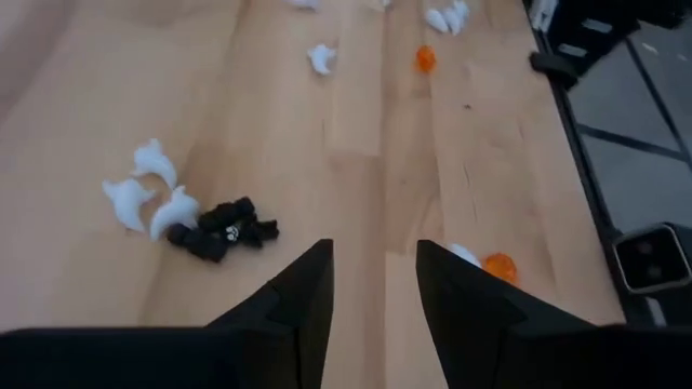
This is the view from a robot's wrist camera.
> Checking: how far is the surface at (x=357, y=333) from my camera right now?
Options: 13cm | 21cm | 8cm | 5cm
21cm
> I want to know how far the surface at (x=94, y=184) is from the camera.
Options: 10cm | 5cm | 21cm | 46cm
21cm
> camera to the surface at (x=483, y=203) distance pls
Options: 13cm | 131cm | 29cm | 61cm
29cm
> Guess how far the surface at (x=474, y=291) is from the lens.
Options: 15cm | 7cm
7cm
> i need the depth for the surface at (x=184, y=36)
Options: 29cm | 58cm | 14cm
29cm
